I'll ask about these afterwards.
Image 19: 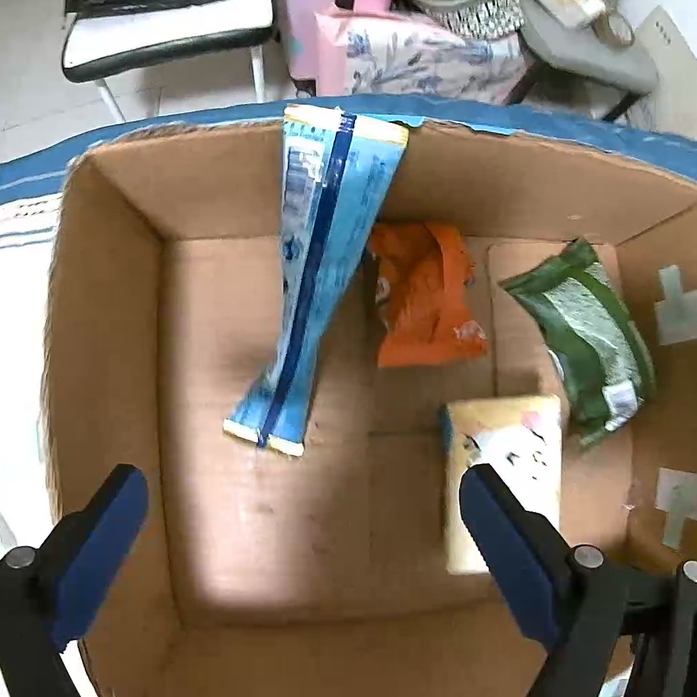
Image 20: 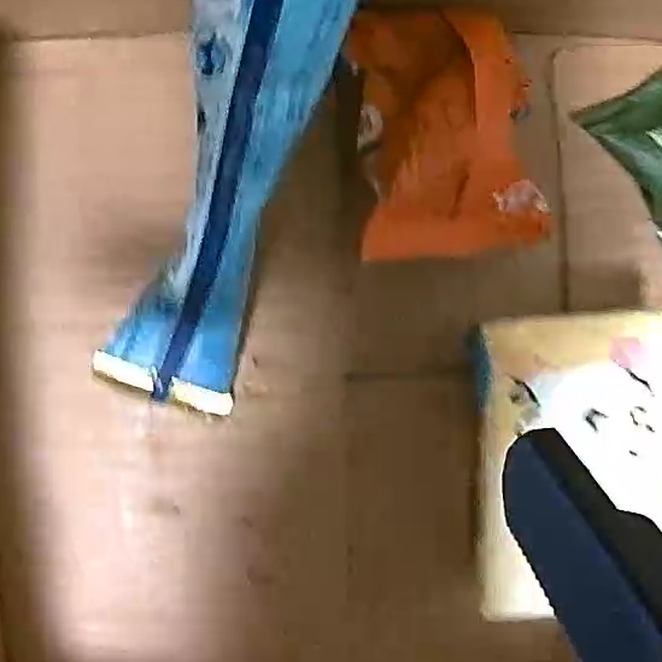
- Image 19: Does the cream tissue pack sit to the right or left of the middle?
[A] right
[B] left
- [A]
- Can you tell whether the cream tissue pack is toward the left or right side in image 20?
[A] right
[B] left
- [A]
